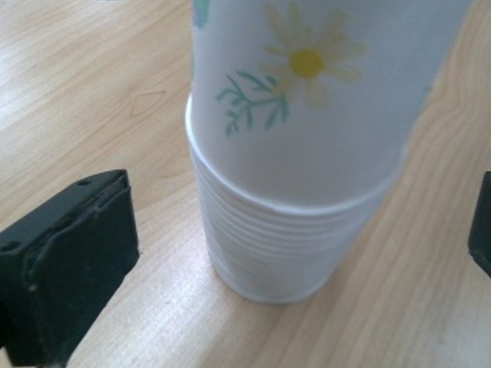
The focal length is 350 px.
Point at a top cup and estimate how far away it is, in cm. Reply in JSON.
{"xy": [317, 64], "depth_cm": 6.3}
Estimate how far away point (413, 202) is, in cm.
21.9
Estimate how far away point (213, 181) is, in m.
0.102
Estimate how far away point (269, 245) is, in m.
0.113
